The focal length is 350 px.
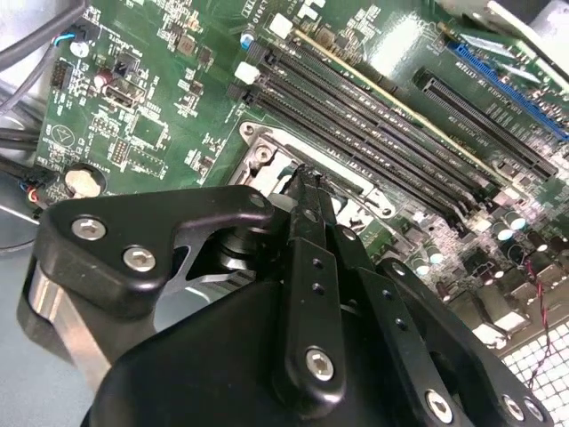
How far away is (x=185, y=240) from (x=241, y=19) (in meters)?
0.116

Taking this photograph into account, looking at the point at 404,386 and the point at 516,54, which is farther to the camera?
the point at 516,54

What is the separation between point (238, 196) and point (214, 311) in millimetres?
43

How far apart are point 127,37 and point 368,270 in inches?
5.94

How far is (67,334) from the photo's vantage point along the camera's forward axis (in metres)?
0.069

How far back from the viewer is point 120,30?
16.1cm

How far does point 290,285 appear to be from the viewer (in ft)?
0.264

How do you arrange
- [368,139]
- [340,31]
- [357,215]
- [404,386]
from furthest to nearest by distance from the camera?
[357,215], [368,139], [340,31], [404,386]

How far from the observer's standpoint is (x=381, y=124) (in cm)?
17.7

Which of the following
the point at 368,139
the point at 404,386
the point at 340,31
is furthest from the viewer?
the point at 368,139

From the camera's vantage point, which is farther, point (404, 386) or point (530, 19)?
point (530, 19)

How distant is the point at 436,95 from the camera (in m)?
0.161

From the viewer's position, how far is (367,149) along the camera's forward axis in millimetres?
188

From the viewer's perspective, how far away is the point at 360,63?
165 millimetres

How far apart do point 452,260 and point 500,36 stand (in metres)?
0.159

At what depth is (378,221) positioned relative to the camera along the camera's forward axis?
8.40 inches

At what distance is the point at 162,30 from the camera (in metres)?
0.160

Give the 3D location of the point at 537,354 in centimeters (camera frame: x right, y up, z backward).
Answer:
(15.3, -8.6, -21.0)

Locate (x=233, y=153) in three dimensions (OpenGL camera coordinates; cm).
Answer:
(-2.7, 3.2, -19.3)

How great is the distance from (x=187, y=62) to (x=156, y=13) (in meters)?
0.023

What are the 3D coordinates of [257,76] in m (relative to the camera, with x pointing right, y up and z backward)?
(-0.011, 0.060, -0.155)

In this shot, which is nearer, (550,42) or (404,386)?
(404,386)
